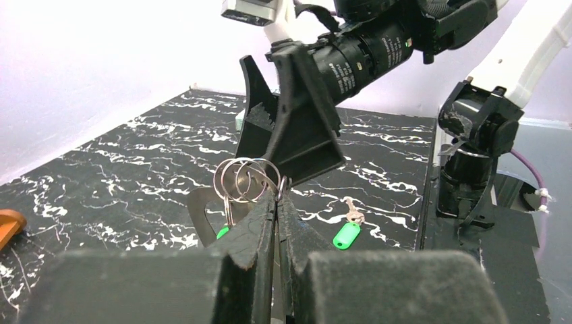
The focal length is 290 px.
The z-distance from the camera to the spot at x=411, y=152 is 21 inches.
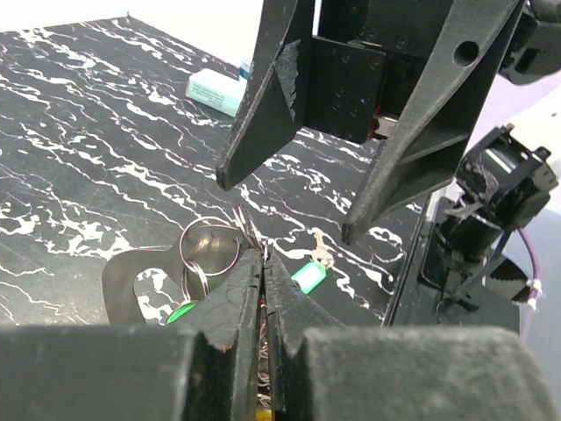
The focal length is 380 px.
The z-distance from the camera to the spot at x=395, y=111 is 7 inches.
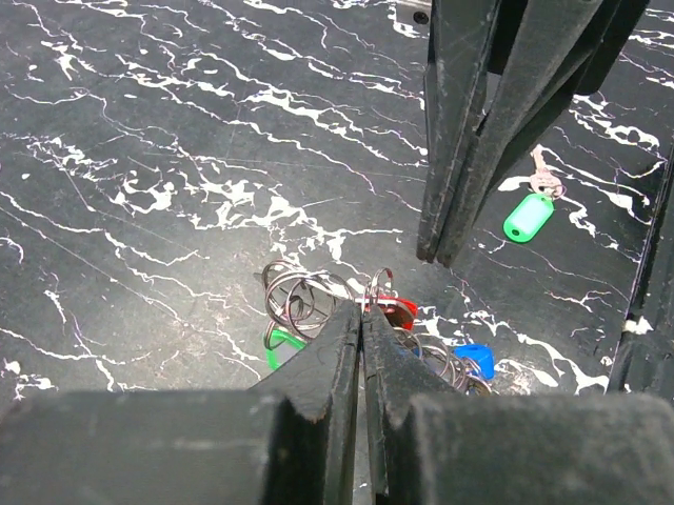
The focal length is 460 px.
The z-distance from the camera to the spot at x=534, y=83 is 4 inches.
